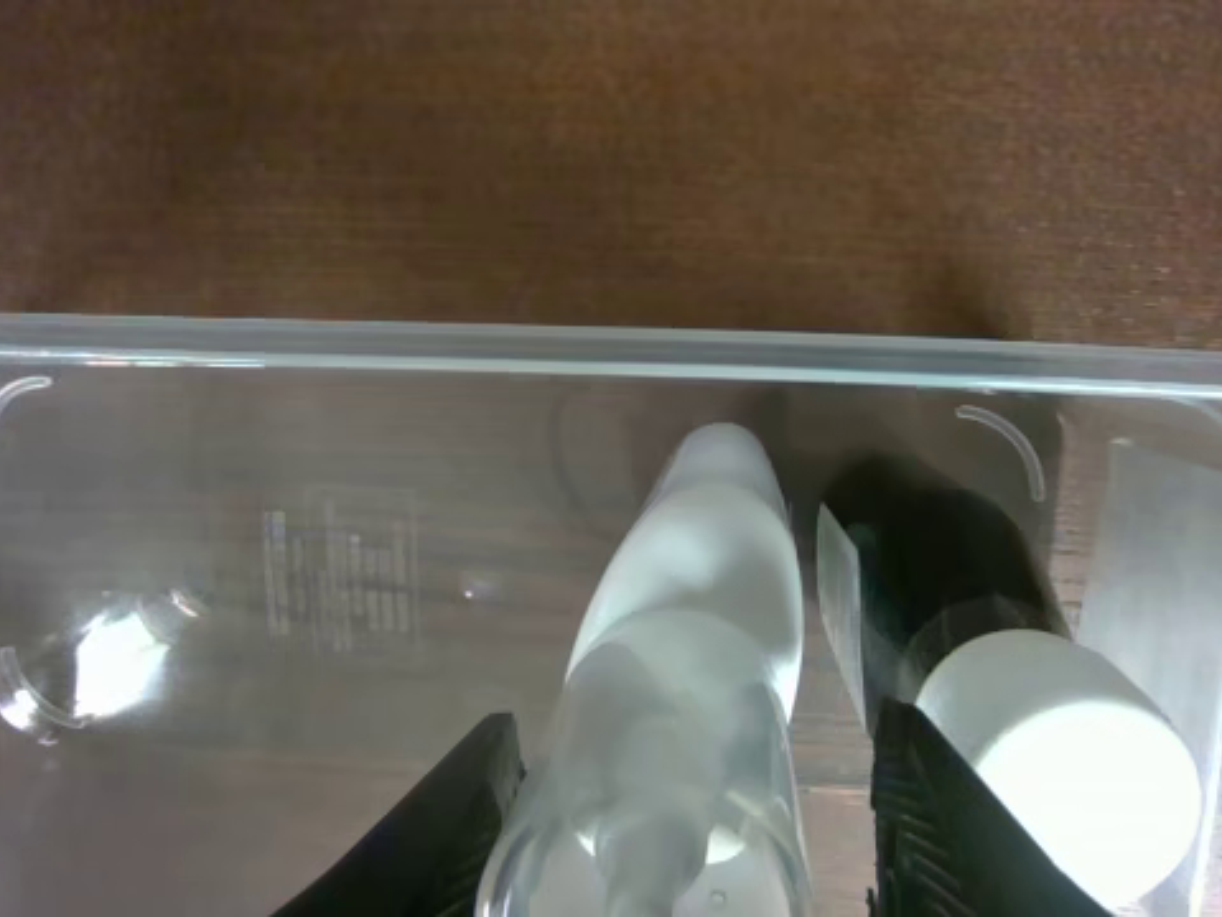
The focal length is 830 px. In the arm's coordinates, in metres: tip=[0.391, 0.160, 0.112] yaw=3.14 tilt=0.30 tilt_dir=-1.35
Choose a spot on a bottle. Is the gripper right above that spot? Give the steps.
Bottle: pixel (958, 658)
Spot straight below the gripper: (698, 527)
Offset right in the image ≈ 0.039 m
Offset up in the image ≈ 0.005 m (as if seen from straight overhead; perspective puts the point's pixel below the landing spot)
Image right, in the arm's axes = (cos(yaw), sin(yaw)) = (cos(3.14), sin(3.14)) = (-1.000, 0.002)
Image up, in the arm's axes = (-sin(yaw), cos(yaw)) = (-0.002, -1.000)
Move = offset right × image right + offset up × image up = 0.039 × (-1.000, 0.002) + 0.005 × (-0.002, -1.000) = (-0.039, -0.005) m
New position = tip + move = (0.391, 0.160) + (-0.039, -0.005) = (0.352, 0.155) m
Distance to move = √((-0.039)² + (-0.005)²) = 0.039 m
Lined up (within 0.02 m)? 0.039 ≥ 0.02, so no
